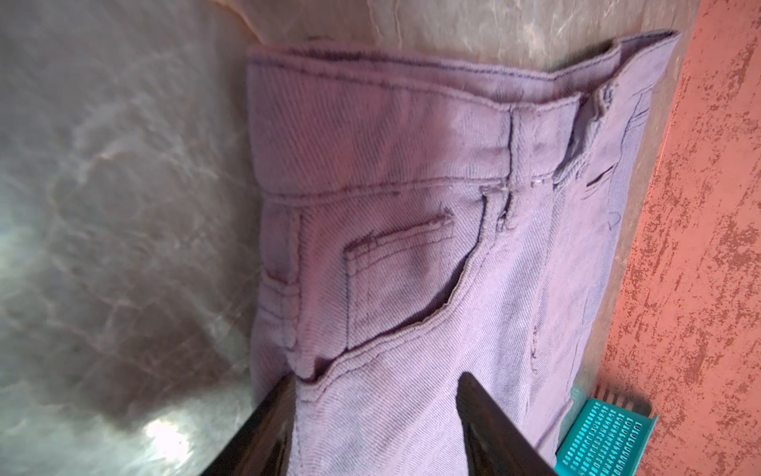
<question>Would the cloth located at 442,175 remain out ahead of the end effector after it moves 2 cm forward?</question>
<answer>yes</answer>
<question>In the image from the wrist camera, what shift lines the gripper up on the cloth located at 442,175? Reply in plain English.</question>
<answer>In its own frame, the gripper should go toward the cloth located at 442,175 by 2.7 cm right and 5.9 cm up.</answer>
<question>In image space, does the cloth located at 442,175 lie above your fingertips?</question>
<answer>Yes.</answer>
